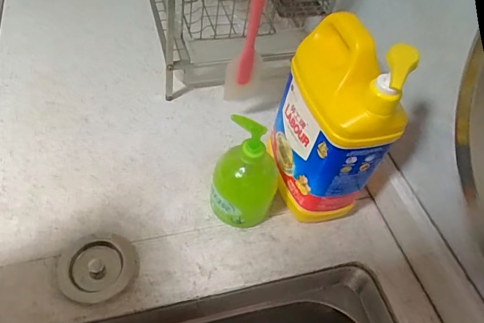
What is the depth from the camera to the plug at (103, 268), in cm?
48.9
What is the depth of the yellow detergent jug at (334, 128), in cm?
49.5
